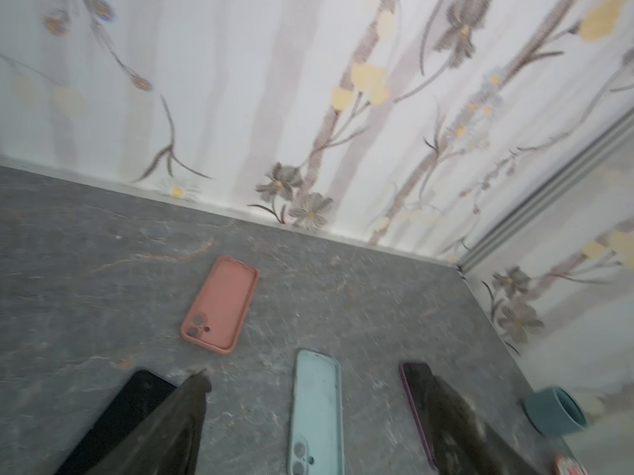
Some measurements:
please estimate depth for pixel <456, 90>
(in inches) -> 20.1 inches
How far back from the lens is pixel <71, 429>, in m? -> 0.260 metres
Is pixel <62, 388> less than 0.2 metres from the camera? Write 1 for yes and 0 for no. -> 0
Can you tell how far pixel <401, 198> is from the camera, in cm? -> 67.4 centimetres
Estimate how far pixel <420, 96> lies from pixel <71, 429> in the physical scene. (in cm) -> 65.9 centimetres
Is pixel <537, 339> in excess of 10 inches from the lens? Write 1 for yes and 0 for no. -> 1
